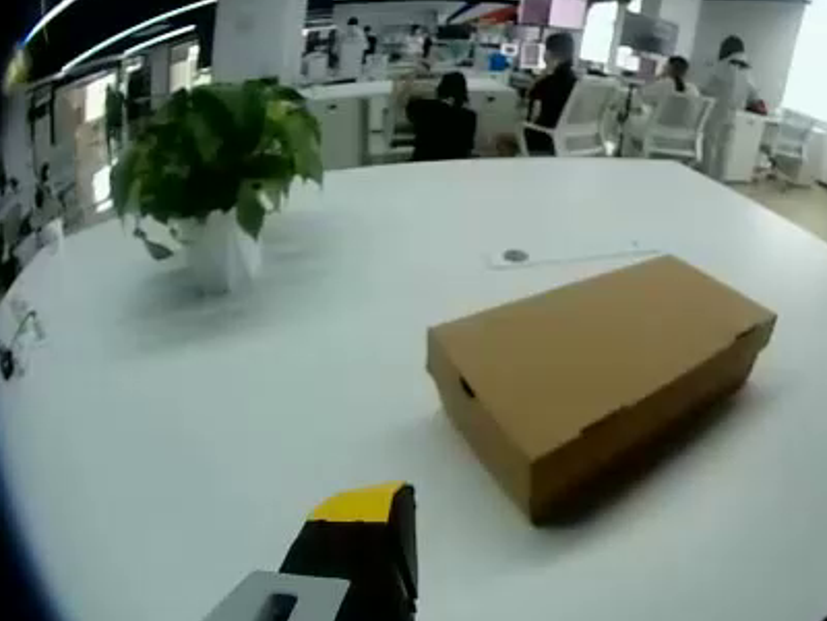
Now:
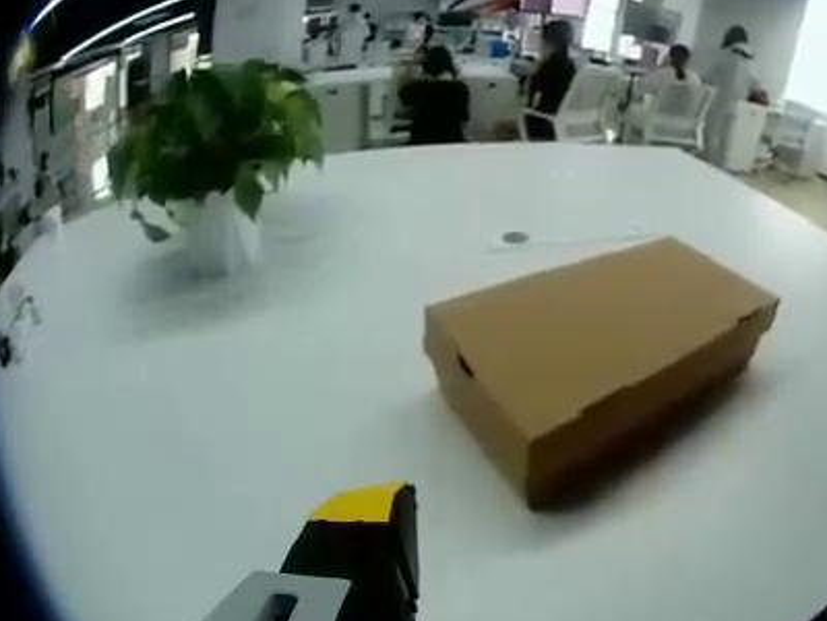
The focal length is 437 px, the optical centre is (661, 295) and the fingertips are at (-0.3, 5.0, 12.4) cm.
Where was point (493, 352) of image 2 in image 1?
[495, 372]
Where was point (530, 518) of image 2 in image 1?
[532, 533]
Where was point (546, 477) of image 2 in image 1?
[549, 495]
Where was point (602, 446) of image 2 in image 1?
[604, 463]
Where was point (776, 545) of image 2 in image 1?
[776, 557]
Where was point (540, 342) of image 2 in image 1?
[541, 363]
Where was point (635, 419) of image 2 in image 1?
[635, 436]
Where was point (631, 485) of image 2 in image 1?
[632, 500]
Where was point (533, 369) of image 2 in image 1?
[535, 390]
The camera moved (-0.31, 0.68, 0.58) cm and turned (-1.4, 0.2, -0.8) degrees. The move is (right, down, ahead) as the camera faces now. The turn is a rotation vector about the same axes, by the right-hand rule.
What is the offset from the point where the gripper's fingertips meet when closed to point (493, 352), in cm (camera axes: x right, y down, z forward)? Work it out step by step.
Match in image 1: (495, 372)
Lens distortion: small
With the camera's turn undone = (495, 372) rotated by (1.4, -0.2, 0.8) degrees = (493, 359)
Disparity in y = 359 - 352 = 7 px, too small to triangulate
Estimated depth ~ 28.8 cm
Right of the camera ~ -11.8 cm
Down from the camera ~ 4.0 cm
From the fingertips = (right, down, depth) - fingertips = (-11.8, 4.0, 28.8) - (-0.3, 5.0, 12.4) = (-11.5, -1.0, 16.4) cm
Between the fingers? no
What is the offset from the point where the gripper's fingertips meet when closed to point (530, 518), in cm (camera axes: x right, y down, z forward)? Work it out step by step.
Match in image 1: (532, 533)
Lens distortion: too large to triangulate
Estimated depth ~ 27.7 cm
Right of the camera ~ -9.5 cm
Down from the camera ~ 16.2 cm
From the fingertips = (right, down, depth) - fingertips = (-9.5, 16.2, 27.7) - (-0.3, 5.0, 12.4) = (-9.2, 11.2, 15.3) cm
Between the fingers? no
